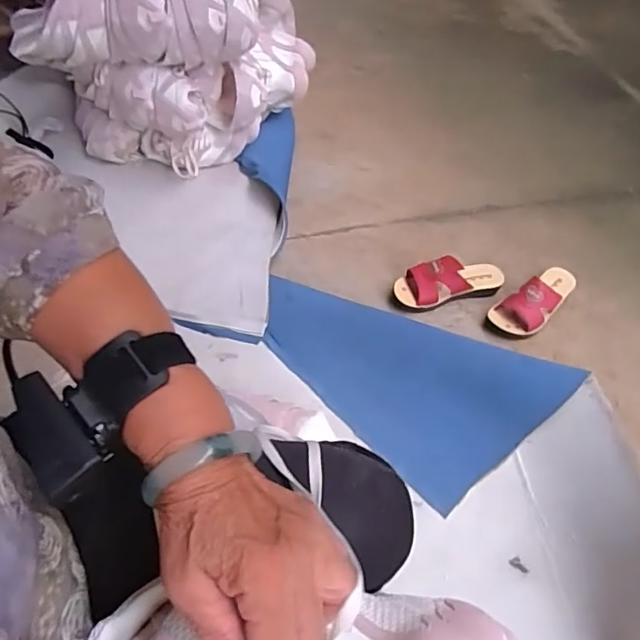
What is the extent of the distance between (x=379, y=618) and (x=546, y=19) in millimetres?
2129

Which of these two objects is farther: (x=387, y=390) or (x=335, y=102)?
(x=335, y=102)

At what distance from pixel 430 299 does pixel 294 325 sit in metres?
0.263

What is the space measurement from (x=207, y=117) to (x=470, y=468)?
869 mm

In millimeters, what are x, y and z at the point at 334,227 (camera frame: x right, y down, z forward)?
(30, -198, 1150)

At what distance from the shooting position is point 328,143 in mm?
1347

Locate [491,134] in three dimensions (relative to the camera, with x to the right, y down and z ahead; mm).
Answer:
(443, -479, 1391)

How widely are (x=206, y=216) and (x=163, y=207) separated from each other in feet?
0.323

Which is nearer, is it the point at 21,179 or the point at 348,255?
the point at 21,179

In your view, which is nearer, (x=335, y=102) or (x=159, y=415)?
(x=159, y=415)

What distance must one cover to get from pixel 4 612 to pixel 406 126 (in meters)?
1.348

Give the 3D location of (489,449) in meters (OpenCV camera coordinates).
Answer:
(0.268, 0.205, 0.852)

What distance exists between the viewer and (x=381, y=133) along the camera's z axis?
1.354 meters

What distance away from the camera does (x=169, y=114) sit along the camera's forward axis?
1044mm

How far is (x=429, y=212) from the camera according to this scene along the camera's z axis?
46.92 inches

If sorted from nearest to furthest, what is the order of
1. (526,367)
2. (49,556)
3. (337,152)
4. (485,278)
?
(49,556), (526,367), (485,278), (337,152)

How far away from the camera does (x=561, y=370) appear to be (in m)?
0.882

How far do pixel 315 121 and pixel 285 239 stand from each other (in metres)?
0.460

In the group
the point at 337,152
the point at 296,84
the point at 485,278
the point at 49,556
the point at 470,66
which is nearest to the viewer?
the point at 49,556

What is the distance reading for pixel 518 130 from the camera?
140.9cm

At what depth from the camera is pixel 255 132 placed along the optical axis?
1209 mm

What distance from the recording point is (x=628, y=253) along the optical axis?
1.139 metres

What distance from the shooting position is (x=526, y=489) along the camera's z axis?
0.823 meters
